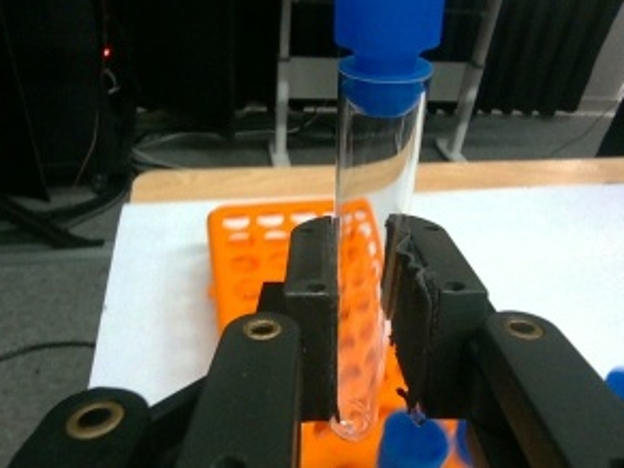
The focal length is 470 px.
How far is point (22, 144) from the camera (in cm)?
120.8
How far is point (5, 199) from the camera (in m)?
1.191
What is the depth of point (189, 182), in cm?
46.2
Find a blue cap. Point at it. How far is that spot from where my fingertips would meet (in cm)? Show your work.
Where the fingertips would meet: pixel (360, 273), depth ≈ 11.4 cm
Blue cap: pixel (413, 449), depth ≈ 10.8 cm
Ahead = object depth − fingertip depth = 10.8 − 11.4 = -0.6 cm
Right of the fingertips ≈ 1.2 cm
Down from the fingertips ≈ 4.1 cm
Straight-line distance = √(ahead² + right² + down²) = √((-0.6)² + 1.2² + 4.1²) = 4.3 cm
